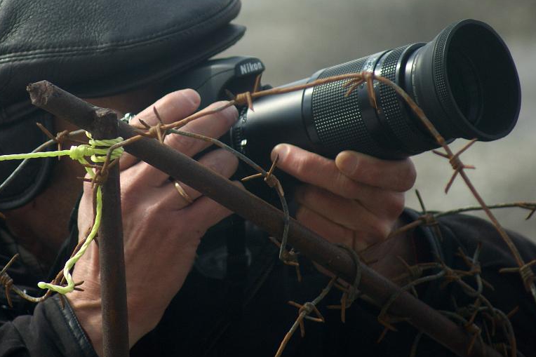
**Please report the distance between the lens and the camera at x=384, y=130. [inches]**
38.4

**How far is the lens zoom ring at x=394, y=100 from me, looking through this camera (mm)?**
956

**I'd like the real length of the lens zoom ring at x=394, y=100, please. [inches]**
2.7

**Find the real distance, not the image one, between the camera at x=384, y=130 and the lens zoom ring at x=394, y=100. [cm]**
2.9

